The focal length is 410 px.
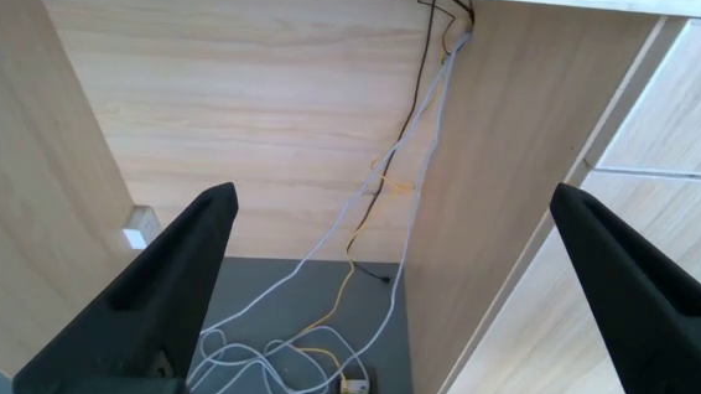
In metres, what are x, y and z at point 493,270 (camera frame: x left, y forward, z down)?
(-0.194, 0.549, 0.101)

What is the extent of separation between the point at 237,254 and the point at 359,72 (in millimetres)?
690

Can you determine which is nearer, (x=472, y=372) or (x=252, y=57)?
(x=472, y=372)

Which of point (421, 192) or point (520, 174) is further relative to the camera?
point (421, 192)

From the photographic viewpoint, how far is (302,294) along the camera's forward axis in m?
1.179

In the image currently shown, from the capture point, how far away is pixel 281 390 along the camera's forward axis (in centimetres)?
102.0

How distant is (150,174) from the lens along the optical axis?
1.049 metres

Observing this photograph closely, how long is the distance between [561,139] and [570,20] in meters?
0.120

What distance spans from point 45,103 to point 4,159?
0.136 metres

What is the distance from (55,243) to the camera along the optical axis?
2.720ft

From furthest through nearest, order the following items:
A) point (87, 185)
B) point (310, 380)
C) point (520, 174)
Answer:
point (310, 380) > point (87, 185) > point (520, 174)

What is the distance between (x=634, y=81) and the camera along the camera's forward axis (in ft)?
0.988

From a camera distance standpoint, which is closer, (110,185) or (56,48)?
(56,48)

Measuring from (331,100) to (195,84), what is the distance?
0.925 ft

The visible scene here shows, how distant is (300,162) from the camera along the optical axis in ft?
3.309

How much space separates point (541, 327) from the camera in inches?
21.25

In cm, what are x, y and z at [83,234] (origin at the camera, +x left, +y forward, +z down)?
(56.6, 90.7, 8.2)

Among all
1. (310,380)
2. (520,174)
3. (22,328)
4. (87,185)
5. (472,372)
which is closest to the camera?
(520,174)

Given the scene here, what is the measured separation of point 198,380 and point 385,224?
0.625 m

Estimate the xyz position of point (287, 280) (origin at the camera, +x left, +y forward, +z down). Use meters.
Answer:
(0.178, 1.206, 0.246)

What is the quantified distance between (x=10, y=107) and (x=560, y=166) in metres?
0.840

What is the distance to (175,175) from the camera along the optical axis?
105.0 centimetres

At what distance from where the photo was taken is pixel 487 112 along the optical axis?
62.6cm
